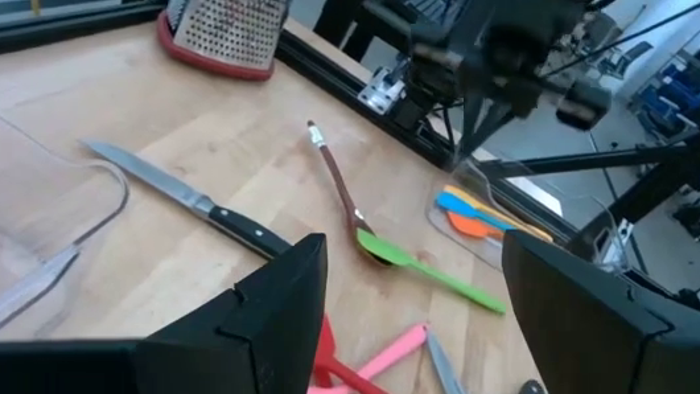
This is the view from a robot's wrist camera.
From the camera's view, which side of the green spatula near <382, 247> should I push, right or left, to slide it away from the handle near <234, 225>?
Left.
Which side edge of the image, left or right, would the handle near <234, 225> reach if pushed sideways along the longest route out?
Right.
